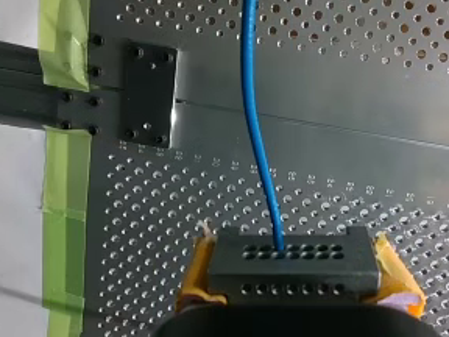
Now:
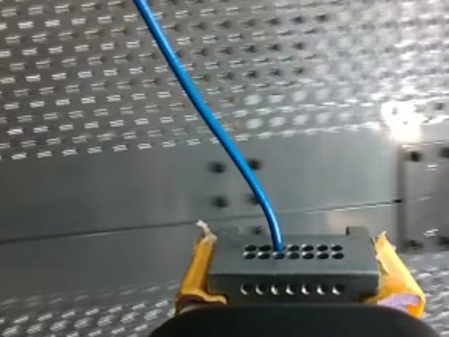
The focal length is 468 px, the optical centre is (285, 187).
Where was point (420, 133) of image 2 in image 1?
out of view
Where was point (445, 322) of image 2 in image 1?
out of view
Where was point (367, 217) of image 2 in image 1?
out of view
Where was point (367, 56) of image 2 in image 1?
out of view
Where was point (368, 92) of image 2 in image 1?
out of view
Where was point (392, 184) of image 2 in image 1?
out of view
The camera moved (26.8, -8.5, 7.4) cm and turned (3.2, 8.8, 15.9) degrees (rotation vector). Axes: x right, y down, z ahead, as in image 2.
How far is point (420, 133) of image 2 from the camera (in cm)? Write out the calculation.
Match in image 1: out of view, so can't triangulate
Estimated depth ≈ 41.0 cm
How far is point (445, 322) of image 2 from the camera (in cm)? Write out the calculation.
Match in image 1: out of view, so can't triangulate
Estimated depth ≈ 44.8 cm
